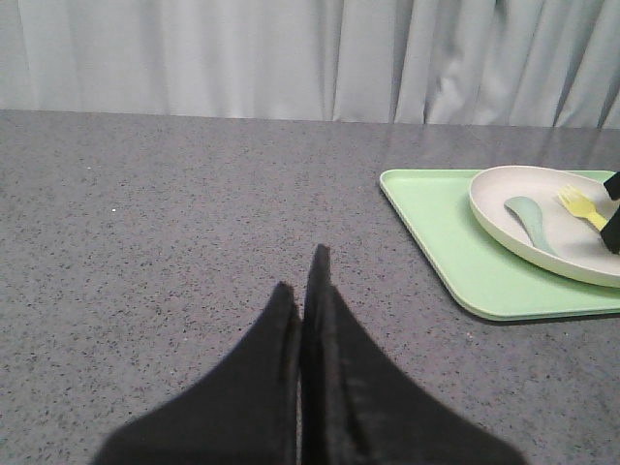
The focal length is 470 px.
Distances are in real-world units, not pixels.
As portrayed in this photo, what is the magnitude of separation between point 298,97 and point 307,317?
677 millimetres

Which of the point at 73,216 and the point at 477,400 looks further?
the point at 73,216

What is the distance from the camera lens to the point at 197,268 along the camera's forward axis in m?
0.423

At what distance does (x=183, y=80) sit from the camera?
71.7cm

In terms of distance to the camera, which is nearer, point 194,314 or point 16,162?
point 194,314

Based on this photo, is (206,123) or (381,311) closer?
(381,311)

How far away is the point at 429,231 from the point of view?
51.3cm

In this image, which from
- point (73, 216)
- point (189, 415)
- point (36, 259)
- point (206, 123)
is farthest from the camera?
point (206, 123)

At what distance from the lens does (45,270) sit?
40.2 cm

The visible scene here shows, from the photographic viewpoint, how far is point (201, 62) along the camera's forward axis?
70.8 cm

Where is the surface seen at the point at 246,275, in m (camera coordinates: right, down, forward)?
(-0.057, 0.058, 0.422)

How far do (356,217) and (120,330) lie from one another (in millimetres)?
271

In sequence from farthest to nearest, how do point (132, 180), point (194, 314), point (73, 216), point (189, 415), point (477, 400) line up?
point (132, 180) → point (73, 216) → point (194, 314) → point (477, 400) → point (189, 415)

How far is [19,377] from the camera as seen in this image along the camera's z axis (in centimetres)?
31.1

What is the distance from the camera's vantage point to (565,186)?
61.0 centimetres

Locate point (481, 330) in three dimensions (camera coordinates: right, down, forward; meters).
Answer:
(0.140, 0.098, 0.390)

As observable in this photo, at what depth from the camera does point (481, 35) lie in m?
0.760

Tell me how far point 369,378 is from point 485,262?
429 mm

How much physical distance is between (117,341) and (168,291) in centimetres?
6.1

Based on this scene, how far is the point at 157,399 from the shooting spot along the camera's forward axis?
1.007ft

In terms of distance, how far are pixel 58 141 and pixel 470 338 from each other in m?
0.542

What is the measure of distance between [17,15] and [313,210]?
47.6cm

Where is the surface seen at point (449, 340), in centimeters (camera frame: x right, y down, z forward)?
(11.0, 10.2, 37.7)
